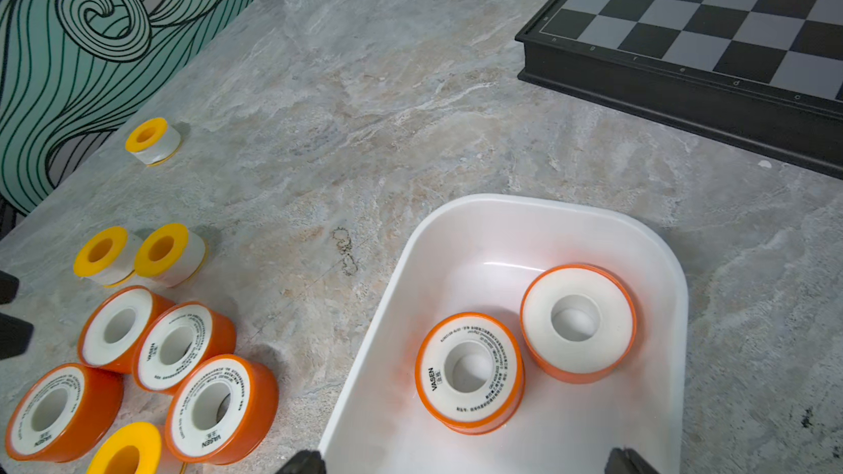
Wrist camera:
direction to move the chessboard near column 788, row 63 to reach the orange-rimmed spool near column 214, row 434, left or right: left
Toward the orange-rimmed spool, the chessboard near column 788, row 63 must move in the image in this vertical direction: down.
